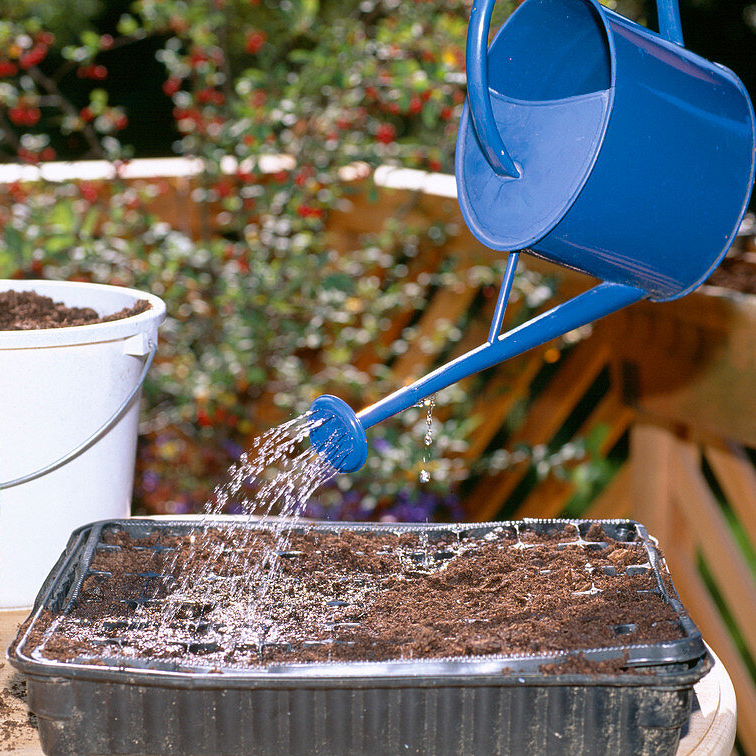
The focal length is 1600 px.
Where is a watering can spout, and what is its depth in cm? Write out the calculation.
Location: (520, 339)
Edge pixels: (315, 445), (632, 286)
Size in the image = √((632 − 315)² + (445 − 286)²) = 355 px
True size ≈ 20.0 cm
Distance from the camera = focal length × true size ÷ size in the image = 1600 × 20.0 ÷ 355 = 90.1 cm
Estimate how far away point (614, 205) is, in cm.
85.6
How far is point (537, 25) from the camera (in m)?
0.922
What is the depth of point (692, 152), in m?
0.870
